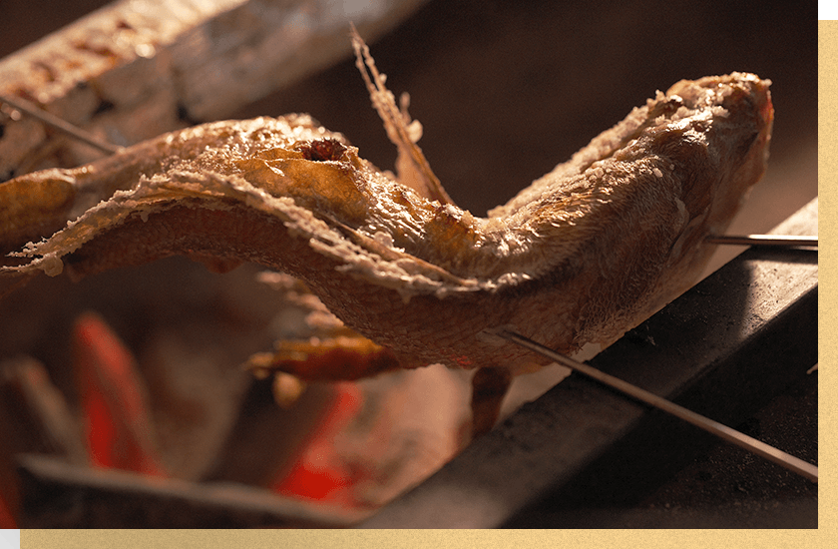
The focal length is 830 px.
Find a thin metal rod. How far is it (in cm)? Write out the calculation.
Pixel: (673, 410)
Edge pixels: (497, 332), (817, 476)
Size in the image = sqrt((817 - 497)^2 + (476 - 332)^2) = 351 px
Real size ≈ 9.5 cm
Depth = focal length * real size / size in the image = 830 * 9.5 / 351 = 22.5 cm
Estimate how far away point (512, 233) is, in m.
0.231
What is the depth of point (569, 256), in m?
0.226
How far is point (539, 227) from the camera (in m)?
0.231
